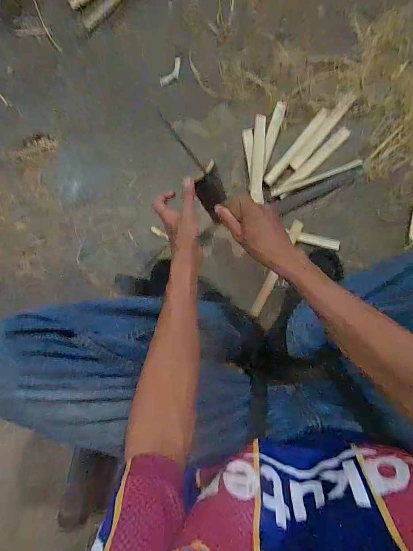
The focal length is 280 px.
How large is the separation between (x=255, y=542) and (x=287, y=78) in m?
0.83

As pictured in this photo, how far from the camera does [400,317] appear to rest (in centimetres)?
40.4

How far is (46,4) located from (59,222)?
0.56 meters

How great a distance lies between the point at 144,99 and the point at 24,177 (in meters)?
0.37

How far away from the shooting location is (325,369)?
0.37 m

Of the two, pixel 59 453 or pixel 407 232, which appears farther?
pixel 59 453

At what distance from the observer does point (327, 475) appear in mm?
269

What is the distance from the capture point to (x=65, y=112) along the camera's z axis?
0.70m

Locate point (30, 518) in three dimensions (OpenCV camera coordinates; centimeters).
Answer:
(-45.5, 62.8, 73.0)

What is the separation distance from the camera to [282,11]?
2.241 ft

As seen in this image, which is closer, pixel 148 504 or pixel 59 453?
pixel 148 504

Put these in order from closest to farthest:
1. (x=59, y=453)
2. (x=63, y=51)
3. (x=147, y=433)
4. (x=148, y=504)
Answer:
(x=148, y=504), (x=147, y=433), (x=63, y=51), (x=59, y=453)

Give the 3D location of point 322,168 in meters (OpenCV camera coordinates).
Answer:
(0.269, -0.249, 0.653)

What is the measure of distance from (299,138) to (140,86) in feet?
1.33

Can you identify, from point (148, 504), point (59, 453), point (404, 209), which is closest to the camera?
point (148, 504)

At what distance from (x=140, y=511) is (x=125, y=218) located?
591 millimetres

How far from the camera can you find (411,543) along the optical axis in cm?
19.6

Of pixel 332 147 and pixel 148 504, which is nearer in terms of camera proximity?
pixel 148 504

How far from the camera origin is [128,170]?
2.259 ft

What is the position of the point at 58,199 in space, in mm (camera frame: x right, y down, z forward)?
(-378, -194, 720)

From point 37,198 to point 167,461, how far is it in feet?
2.35

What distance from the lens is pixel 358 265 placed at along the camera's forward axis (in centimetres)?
62.4

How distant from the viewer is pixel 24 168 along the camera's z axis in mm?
726
